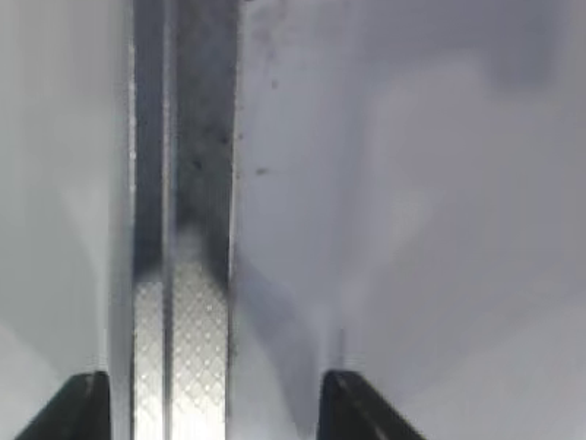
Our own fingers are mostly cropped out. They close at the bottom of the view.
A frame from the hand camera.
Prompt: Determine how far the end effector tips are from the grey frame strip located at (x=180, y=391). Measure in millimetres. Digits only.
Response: 8

